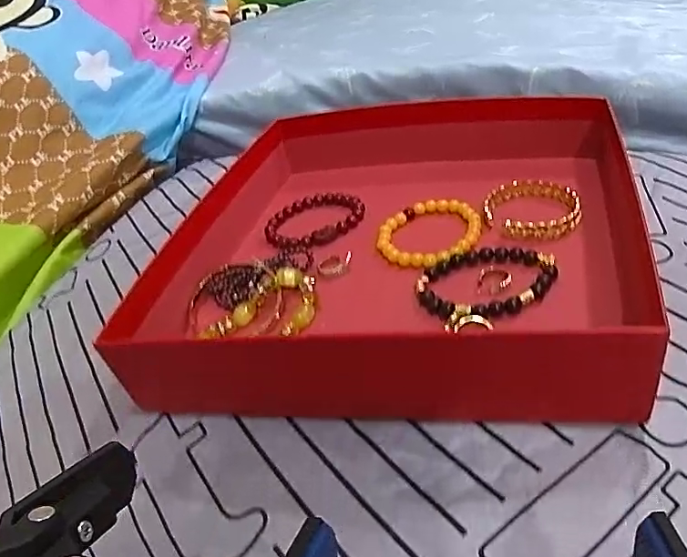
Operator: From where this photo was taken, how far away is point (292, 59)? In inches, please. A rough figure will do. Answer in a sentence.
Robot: In this image, the depth of point (292, 59) is roughly 24 inches.
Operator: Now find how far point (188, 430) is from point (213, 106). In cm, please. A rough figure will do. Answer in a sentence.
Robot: The straight-line distance between point (213, 106) and point (188, 430) is 43 centimeters.
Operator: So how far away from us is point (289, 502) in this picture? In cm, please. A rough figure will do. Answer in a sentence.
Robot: From the lens, point (289, 502) is about 21 centimeters away.
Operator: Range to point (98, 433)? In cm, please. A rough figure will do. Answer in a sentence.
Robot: Along the camera's viewing axis, point (98, 433) is 27 centimeters out.
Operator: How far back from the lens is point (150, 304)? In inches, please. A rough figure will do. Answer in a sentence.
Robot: The camera is separated from point (150, 304) by 11 inches.
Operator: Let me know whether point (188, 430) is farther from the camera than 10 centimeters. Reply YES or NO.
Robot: YES
